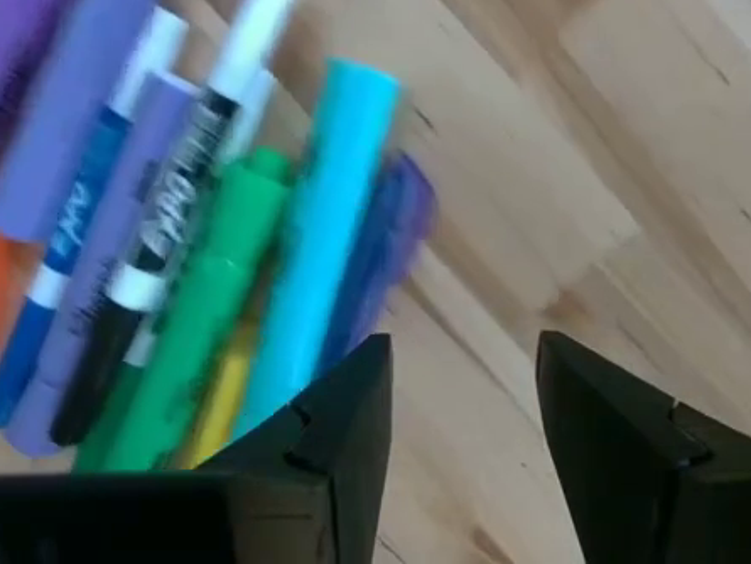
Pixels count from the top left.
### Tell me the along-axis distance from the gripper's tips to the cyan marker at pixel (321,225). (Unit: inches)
1.3 inches

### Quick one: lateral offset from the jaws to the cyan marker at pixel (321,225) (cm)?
left: 3.4 centimetres

